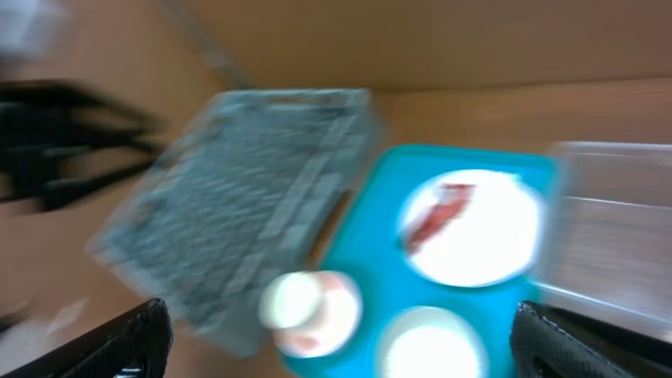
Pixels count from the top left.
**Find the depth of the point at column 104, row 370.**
0.070m.

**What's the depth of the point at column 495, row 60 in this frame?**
0.613m.

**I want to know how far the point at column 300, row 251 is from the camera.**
0.591m.

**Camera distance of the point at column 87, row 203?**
0.860m.

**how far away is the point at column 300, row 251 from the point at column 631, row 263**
0.439m.

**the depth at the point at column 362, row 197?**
0.644m.

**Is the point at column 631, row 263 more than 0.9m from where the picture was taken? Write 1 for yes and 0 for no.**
0

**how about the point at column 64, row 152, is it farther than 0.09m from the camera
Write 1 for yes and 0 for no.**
1

